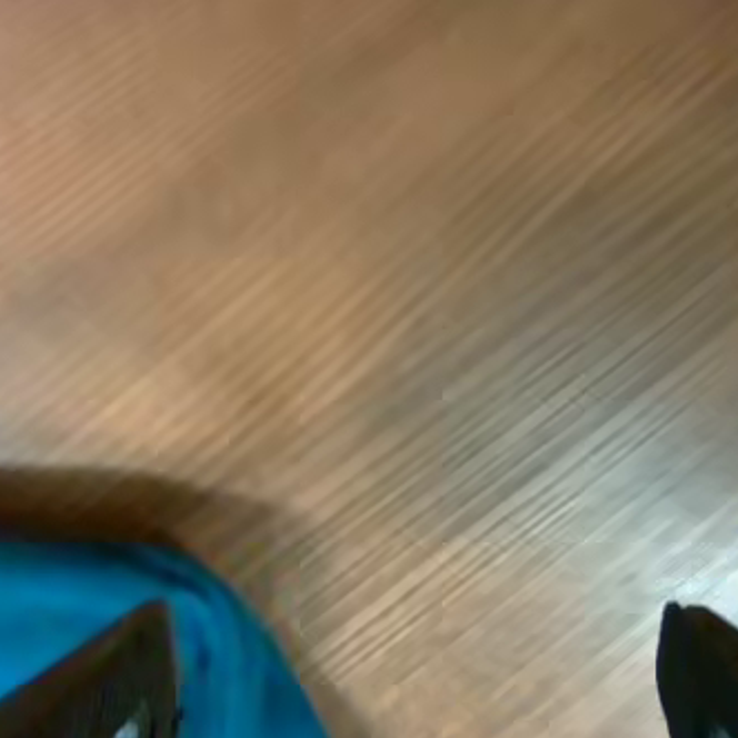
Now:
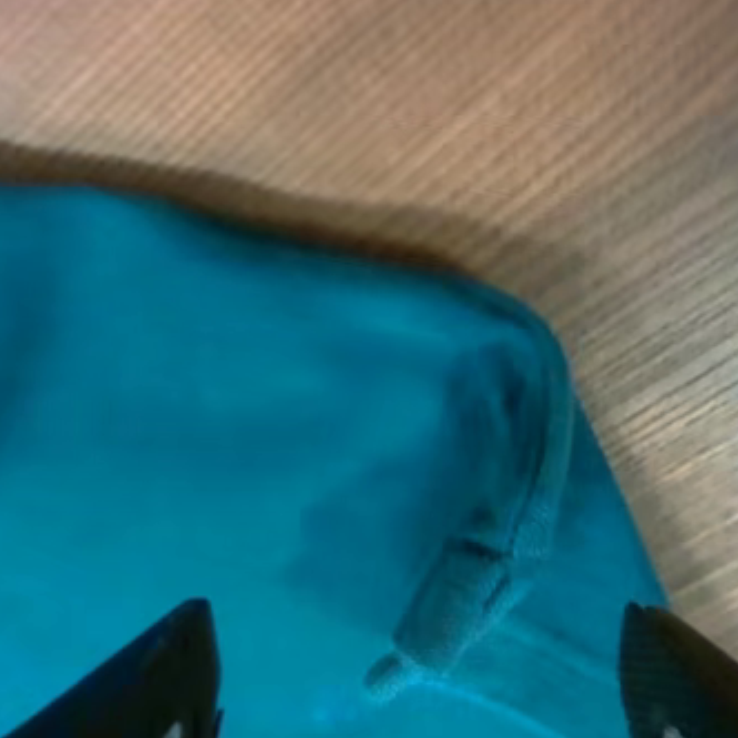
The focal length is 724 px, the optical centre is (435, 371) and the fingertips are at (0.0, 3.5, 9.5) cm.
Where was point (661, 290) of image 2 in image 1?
[348, 530]
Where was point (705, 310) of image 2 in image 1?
[392, 544]
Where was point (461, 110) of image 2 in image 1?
[139, 373]
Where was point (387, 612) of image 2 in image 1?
out of view
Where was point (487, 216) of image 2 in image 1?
[172, 472]
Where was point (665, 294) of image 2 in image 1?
[353, 533]
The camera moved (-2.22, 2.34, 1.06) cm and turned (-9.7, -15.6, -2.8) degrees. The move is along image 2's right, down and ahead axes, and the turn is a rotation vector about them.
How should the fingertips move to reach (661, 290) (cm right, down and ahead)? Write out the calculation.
In image 1: (348, 530)
Lens distortion: small
With the camera's turn undone = (348, 530) rotated by (9.7, 15.6, 2.8) degrees = (542, 405)
Parallax in x = 542 - 661 = -119 px
Pixels from centre = 542 - 435 = 107 px
Depth = (focal length · move right - pixels from centre · move ahead) / parallax = (724 · (-2.22) - 107 · 1.06) / (-119) = (-1607.28 - 113.42) / (-119) = -1720.7 / (-119) = 14.5 cm
Right of the camera = (x - centre x) · depth / focal length = (661 - 435) · 14.5 / 724 = 4.5 cm
Down from the camera = (y - centre y) · depth / focal length = (290 - 371) · 14.5 / 724 = -1.6 cm
From the fingertips = (right, down, depth) - fingertips = (4.5, -1.6, 14.5) - (0.0, 3.5, 9.5) = (4.5, -5.1, 5.0) cm
Between the fingers? no
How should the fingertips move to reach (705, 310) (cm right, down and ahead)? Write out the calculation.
In image 1: (392, 544)
Lens distortion: small
With the camera's turn undone = (392, 544) rotated by (9.7, 15.6, 2.8) degrees = (585, 422)
Parallax in x = 585 - 705 = -120 px
Pixels from centre = 585 - 435 = 150 px
Depth = (focal length · move right - pixels from centre · move ahead) / parallax = (724 · (-2.22) - 150 · 1.06) / (-120) = (-1607.28 - 159) / (-120) = -1766.28 / (-120) = 14.7 cm
Right of the camera = (x - centre x) · depth / focal length = (705 - 435) · 14.7 / 724 = 5.5 cm
Down from the camera = (y - centre y) · depth / focal length = (310 - 371) · 14.7 / 724 = -1.2 cm
From the fingertips = (right, down, depth) - fingertips = (5.5, -1.2, 14.7) - (0.0, 3.5, 9.5) = (5.5, -4.7, 5.2) cm
Between the fingers? no
